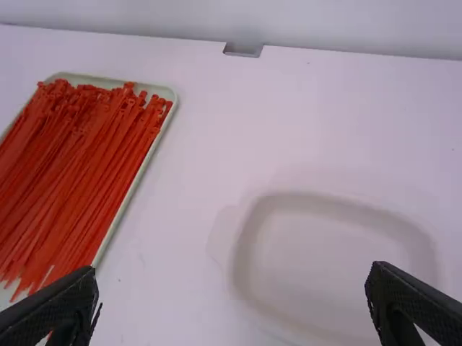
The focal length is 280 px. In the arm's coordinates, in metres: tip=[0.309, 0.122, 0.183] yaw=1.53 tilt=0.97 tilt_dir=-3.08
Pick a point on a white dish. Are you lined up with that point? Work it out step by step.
White dish: pixel (332, 252)
Where the gripper would land if it went straight down: (264, 313)
Gap right in the image ~ 0.074 m
Gap up in the image ~ 0.060 m
Image right, in the arm's axes = (cos(yaw), sin(yaw)) = (cos(1.53), sin(1.53)) = (0.041, 0.999)
Image up, in the arm's axes = (-sin(yaw), cos(yaw)) = (-0.999, 0.041)
Move = gap right * image right + gap up * image up = 0.074 * (0.041, 0.999) + 0.060 * (-0.999, 0.041) = (-0.057, 0.076) m
Goal = tip + move = (0.309, 0.122) + (-0.057, 0.076) = (0.252, 0.198) m
Distance to move = sqrt((-0.057)**2 + 0.076**2) = 0.095 m
Lined up (within 0.02 m)? 0.095 >= 0.02, so no
